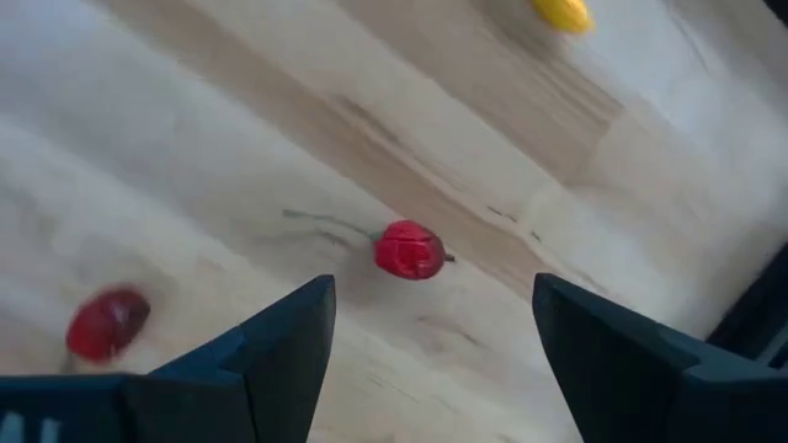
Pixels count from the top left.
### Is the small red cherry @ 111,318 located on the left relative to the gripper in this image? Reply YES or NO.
YES

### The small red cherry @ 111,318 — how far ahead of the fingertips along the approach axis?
About 0.009 m, forward only.

